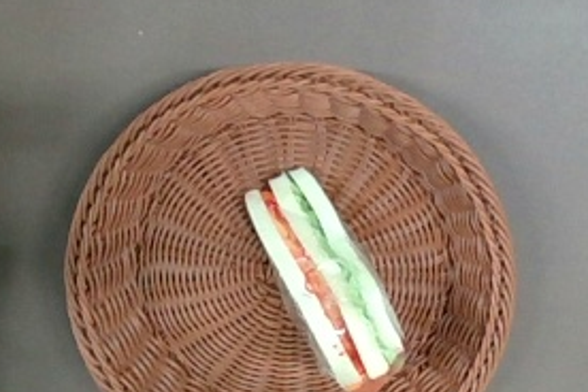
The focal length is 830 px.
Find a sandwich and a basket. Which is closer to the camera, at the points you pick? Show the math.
Sandwich: pixel (324, 282), depth ~ 49.7 cm
Basket: pixel (160, 286), depth ~ 58.2 cm
Compare the depths: 49.7 < 58.2
Answer: sandwich
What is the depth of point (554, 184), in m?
0.582
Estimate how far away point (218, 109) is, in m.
0.538
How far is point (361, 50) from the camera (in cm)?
56.1
